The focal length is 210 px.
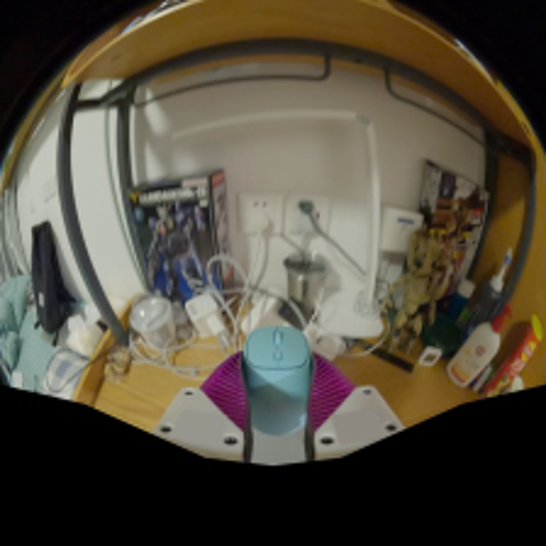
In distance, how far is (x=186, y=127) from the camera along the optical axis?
0.330 meters

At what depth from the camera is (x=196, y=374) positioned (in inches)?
13.43

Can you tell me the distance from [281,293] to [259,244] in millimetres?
132

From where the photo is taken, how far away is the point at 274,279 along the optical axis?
0.505 metres

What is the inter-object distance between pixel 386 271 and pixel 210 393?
0.490 metres

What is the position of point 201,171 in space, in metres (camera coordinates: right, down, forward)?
(-0.147, -0.204, 0.382)

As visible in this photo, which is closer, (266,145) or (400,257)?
(266,145)

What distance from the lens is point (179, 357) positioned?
37.1cm

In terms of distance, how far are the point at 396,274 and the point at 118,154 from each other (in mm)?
715

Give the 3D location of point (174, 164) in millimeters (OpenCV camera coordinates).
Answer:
(-209, -227, 373)

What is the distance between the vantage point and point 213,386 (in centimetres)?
10.3

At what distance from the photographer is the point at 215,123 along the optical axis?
32.6cm

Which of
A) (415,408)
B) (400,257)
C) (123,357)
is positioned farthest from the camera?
(400,257)

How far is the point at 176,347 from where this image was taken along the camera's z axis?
0.382 metres

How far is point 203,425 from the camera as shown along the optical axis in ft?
0.228

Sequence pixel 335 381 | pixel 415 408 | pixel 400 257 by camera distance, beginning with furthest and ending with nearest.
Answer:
pixel 400 257 → pixel 415 408 → pixel 335 381

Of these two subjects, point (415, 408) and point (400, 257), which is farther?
point (400, 257)

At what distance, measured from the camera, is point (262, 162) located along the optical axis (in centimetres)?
36.8

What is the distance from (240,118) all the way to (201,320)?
1.313 ft

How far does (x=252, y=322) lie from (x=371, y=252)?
250 mm

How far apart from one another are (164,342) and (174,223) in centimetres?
23.3

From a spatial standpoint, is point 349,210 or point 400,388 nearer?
point 400,388

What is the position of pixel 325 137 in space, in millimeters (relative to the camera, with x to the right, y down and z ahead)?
(97, -251, 332)
